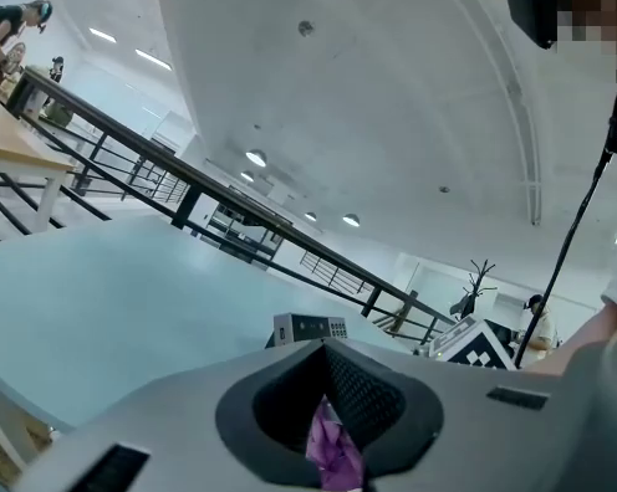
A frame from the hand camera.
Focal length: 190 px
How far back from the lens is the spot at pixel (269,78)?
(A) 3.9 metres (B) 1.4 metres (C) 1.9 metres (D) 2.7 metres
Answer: D
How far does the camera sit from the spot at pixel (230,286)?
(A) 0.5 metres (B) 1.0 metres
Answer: A
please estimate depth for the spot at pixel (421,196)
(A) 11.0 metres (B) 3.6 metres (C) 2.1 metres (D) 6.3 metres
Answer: B
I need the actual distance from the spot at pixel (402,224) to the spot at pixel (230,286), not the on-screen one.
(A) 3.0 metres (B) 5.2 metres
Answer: B
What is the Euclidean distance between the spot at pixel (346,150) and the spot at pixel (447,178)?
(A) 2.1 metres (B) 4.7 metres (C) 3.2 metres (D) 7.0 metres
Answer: A
